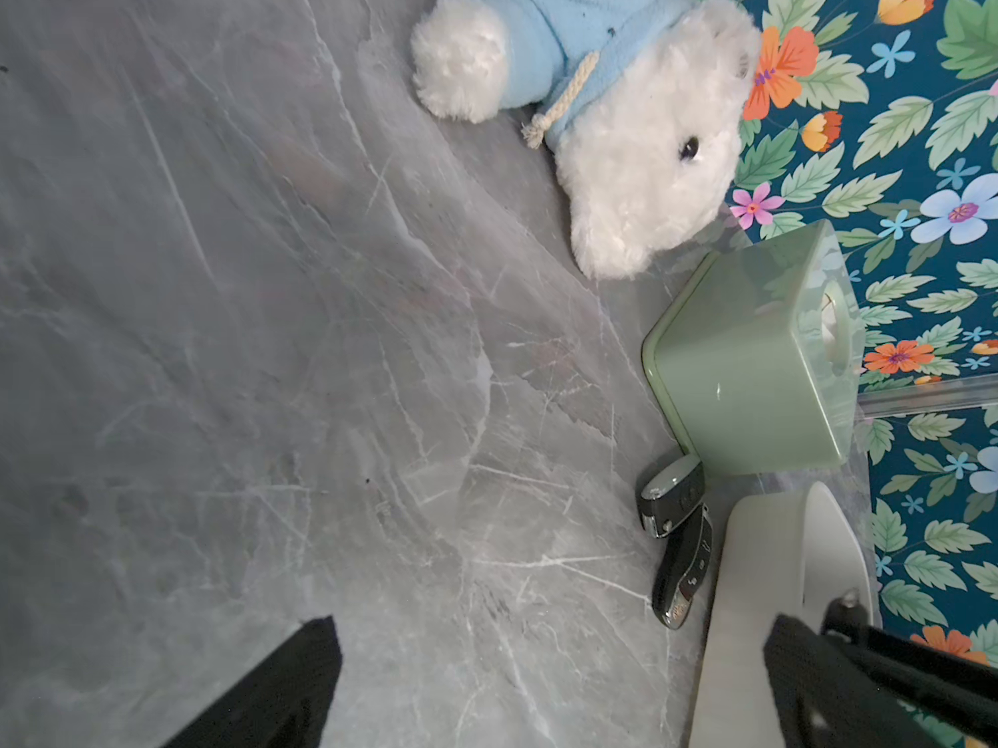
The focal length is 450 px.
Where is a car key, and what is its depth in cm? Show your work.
Pixel: (682, 572)
Edge pixels: (664, 624), (705, 505)
Apparent size = √((705 − 664)² + (624 − 505)²) = 126 px
Physical size ≈ 7.8 cm
Distance from the camera = focal length × physical size / apparent size = 450 × 7.8 / 126 = 27.9 cm
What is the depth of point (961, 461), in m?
0.695
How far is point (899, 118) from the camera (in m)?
0.413
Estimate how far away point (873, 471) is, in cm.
77.1
